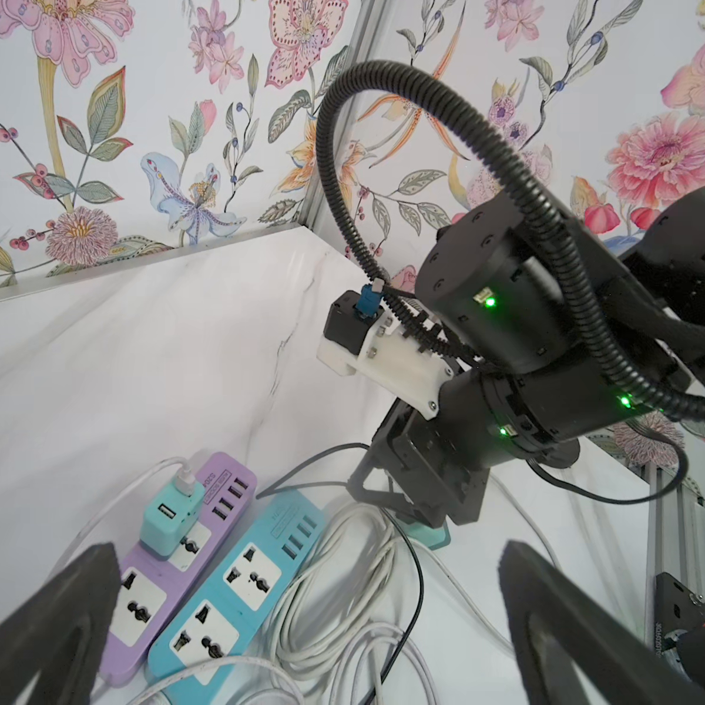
Up or down in the image to point at the blue power strip at (212, 630)?
=> Down
In the wrist image, what vertical offset does the purple power strip at (157, 583) have from the end effector's pointing axis? Round it.
=> Down 0.17 meters
How far would my fingertips travel in a straight line to get to the plug at (173, 510)? Round it.
=> 0.20 meters
how far do I still have to push forward to be even with the purple power strip at (157, 583)
Round it.
=> 0.11 meters
The blue power strip at (212, 630), left or right of the fingertips, and how much? Round it.
=> Left 0.07 meters
gripper has to go right for the purple power strip at (157, 583)?
=> No
